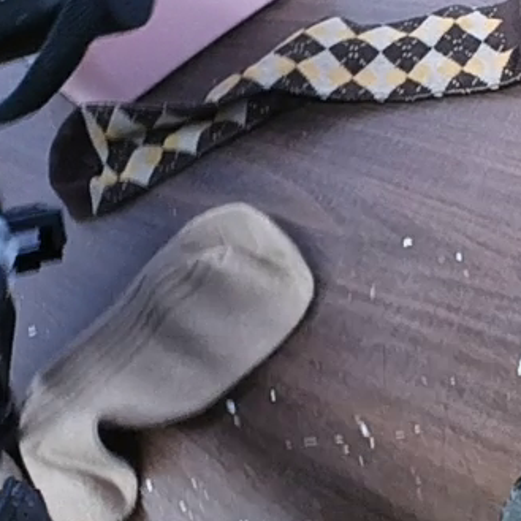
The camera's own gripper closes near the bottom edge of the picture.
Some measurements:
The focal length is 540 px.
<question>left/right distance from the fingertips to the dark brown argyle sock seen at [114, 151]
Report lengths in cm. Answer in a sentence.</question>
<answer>The left/right displacement of the dark brown argyle sock seen at [114, 151] relative to the tool tip is 8.8 centimetres to the left.</answer>
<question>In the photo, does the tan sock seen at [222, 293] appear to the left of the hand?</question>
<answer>Yes.</answer>
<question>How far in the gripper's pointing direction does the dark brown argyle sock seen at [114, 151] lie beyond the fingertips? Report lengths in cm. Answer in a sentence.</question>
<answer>The fingertips would draw level with the dark brown argyle sock seen at [114, 151] after a forward move of 22.6 centimetres.</answer>
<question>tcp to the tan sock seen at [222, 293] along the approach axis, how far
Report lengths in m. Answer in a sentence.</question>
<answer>The approach-axis offset between the TCP and the tan sock seen at [222, 293] is 0.124 metres.</answer>
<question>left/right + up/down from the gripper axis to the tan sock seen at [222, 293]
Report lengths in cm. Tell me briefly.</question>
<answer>Move 1.9 centimetres to the left and 2.2 centimetres down.</answer>
